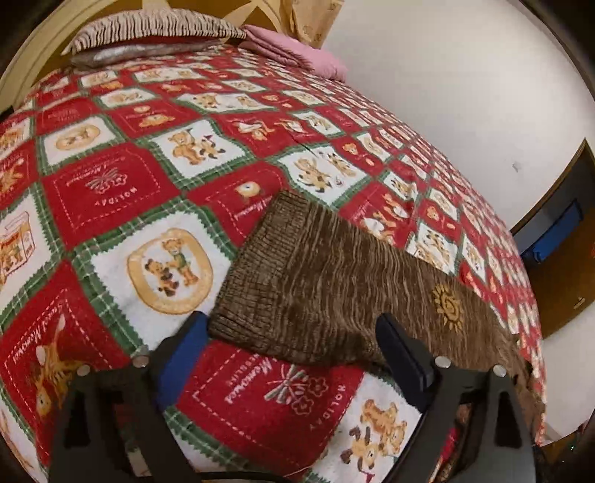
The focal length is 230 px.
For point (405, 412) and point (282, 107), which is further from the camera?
point (282, 107)

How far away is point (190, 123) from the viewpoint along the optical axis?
0.634 feet

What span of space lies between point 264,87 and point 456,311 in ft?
1.68

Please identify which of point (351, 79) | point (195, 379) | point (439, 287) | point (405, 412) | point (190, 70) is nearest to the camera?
point (195, 379)

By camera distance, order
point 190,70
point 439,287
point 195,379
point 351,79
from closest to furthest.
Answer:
1. point 195,379
2. point 439,287
3. point 190,70
4. point 351,79

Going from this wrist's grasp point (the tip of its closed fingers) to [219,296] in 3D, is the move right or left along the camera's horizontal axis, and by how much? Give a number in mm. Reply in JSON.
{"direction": "left", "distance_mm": 37}

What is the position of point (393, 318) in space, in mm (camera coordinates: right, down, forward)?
(47, 30, 94)

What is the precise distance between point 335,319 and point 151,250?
0.12 m

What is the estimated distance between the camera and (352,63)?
4.404 ft

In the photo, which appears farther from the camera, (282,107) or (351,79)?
(351,79)

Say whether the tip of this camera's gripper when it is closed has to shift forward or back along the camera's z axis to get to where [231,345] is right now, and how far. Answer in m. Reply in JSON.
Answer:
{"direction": "back", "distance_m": 0.026}

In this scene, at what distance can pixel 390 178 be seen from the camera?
0.33m

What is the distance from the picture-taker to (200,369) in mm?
91

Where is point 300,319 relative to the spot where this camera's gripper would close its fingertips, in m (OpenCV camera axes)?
(0.005, 0.002, -0.007)

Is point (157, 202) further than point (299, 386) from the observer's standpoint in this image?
Yes

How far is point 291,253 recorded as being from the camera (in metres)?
0.15

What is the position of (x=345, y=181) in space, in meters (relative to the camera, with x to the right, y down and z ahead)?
(0.065, -0.085, 0.256)

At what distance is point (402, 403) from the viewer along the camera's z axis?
0.12 m

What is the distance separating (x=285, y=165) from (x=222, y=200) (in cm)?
9.2

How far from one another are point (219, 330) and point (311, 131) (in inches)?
12.14

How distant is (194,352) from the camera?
0.280 feet

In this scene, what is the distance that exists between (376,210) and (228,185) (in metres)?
0.17

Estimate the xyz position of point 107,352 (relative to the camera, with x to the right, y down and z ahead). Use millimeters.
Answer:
(-84, 46, 71)

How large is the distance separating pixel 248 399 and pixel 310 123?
378 millimetres

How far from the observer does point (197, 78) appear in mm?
306

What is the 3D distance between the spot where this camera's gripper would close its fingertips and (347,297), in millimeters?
43

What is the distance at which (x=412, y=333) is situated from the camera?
5.90 inches
